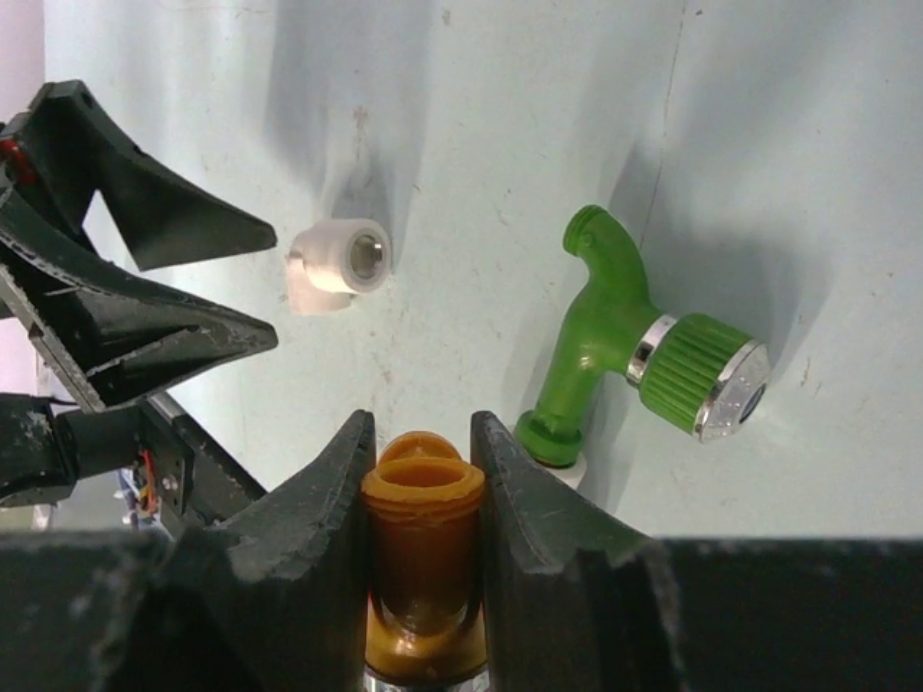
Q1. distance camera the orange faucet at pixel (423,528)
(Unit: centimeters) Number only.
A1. 10.4

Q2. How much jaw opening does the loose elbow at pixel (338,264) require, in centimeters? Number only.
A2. 5.6

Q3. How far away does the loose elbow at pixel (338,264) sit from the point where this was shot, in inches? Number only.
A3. 11.9

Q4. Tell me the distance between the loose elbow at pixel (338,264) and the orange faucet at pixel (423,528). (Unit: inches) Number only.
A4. 8.5

